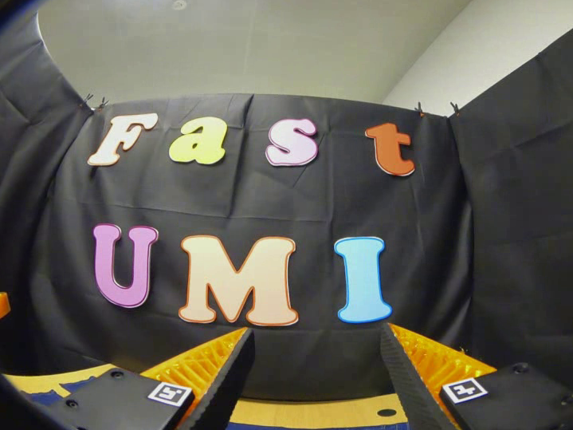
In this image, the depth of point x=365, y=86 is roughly 2.01 metres.
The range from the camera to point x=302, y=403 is 0.60 metres.
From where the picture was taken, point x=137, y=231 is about 0.72 metres away.
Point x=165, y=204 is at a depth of 0.77 metres.
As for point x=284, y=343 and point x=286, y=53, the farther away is point x=286, y=53.
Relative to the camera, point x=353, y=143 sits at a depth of 0.86 metres.
